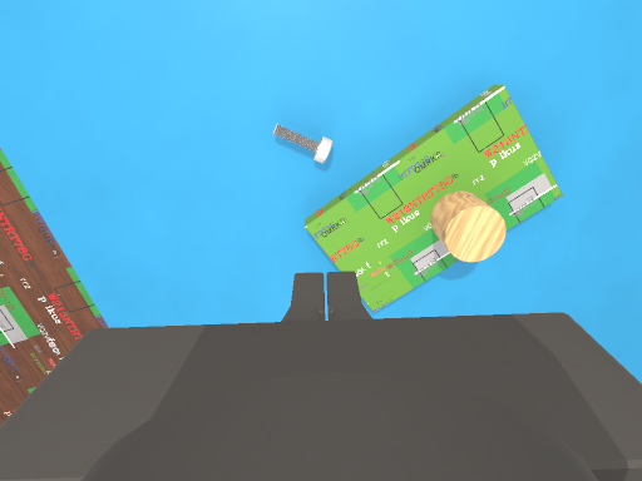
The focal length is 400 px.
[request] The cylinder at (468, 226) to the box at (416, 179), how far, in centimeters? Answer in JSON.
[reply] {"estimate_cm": 5.5}
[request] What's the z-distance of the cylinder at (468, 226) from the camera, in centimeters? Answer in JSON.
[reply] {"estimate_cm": 28.0}
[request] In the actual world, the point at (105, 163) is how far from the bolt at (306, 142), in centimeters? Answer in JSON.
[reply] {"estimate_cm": 16.3}
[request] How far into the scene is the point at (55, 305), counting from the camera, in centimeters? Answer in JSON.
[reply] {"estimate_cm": 132.7}
